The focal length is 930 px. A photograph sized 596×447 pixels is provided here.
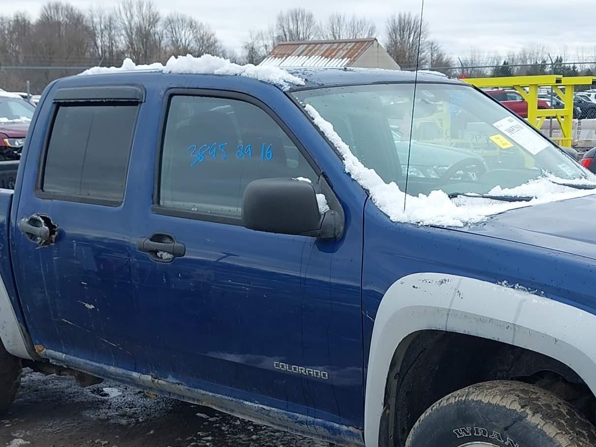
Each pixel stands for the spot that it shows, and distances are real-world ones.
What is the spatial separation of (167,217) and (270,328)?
0.74 metres

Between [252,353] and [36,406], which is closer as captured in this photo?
[252,353]

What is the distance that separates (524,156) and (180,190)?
1563 millimetres

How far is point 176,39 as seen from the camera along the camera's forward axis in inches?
1818

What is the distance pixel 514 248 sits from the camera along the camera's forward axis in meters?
3.08

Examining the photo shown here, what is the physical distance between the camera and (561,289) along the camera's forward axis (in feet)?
9.52

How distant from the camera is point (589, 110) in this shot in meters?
39.4

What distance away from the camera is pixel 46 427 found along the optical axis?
17.5 feet

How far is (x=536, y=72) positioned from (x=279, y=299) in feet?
76.7

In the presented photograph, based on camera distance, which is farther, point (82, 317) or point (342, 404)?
point (82, 317)

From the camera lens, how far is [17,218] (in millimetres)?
4826

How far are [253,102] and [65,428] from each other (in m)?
2.43

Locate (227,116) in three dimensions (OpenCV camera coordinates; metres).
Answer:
(-0.29, -0.45, 4.05)

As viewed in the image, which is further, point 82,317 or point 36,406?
point 36,406

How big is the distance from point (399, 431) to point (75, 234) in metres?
1.88

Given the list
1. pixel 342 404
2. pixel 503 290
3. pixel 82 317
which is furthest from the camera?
pixel 82 317

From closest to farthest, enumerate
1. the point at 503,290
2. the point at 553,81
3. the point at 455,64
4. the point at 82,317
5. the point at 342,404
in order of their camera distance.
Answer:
the point at 503,290
the point at 342,404
the point at 82,317
the point at 553,81
the point at 455,64

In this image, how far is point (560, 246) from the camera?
3.06 m

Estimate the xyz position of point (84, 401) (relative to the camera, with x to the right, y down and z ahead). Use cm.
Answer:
(-132, 111, 582)

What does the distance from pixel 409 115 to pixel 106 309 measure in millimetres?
1642

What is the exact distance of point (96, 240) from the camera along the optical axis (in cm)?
436

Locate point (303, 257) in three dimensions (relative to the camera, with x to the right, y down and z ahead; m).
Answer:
(0.02, 0.13, 3.58)

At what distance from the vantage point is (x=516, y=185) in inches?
156
